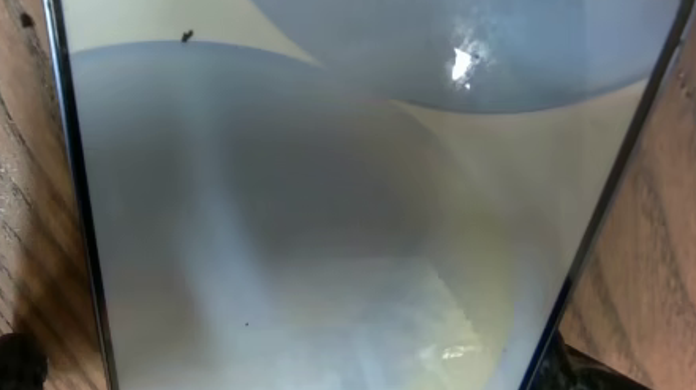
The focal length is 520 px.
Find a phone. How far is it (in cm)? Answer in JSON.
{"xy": [358, 76], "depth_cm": 6.3}
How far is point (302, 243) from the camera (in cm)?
7.5
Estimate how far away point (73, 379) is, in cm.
10.2
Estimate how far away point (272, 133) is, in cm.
6.6
